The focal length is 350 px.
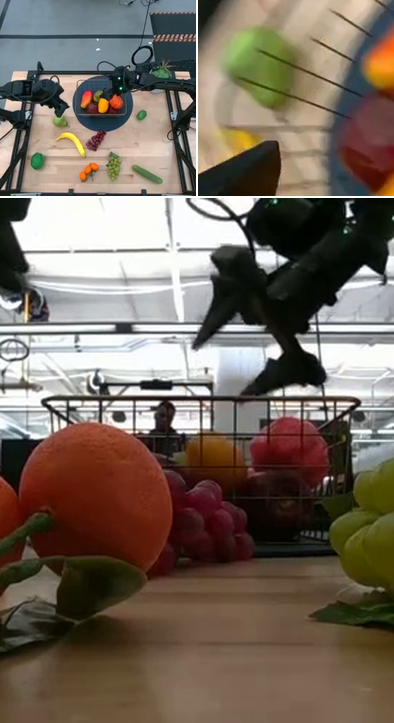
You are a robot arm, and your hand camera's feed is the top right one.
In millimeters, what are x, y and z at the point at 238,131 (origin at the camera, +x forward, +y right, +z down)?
(419, -62, 38)

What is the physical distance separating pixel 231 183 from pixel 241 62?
11.88 inches

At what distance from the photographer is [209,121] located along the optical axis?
501 millimetres

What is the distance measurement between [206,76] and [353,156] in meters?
0.348

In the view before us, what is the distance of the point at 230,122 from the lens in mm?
467

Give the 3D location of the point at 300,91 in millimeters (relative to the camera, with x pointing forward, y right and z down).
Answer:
(393, 7, -8)

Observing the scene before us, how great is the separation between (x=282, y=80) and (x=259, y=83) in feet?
0.083

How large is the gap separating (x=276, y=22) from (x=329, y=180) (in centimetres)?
21.4

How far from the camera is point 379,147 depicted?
0.724ft

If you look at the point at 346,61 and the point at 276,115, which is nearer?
the point at 346,61

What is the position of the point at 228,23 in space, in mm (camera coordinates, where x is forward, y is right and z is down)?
(521, -92, -106)

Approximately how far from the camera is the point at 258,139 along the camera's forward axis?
1.389 ft

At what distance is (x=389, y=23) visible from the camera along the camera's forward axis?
324 mm

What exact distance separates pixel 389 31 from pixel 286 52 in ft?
0.392

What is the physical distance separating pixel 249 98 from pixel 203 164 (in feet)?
0.370

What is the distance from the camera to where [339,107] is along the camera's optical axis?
1.138 ft

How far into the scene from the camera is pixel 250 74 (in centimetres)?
37.6

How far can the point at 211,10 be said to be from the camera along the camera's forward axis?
0.532 m

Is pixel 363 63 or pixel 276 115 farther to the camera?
pixel 276 115

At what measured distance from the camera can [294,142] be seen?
1.256ft
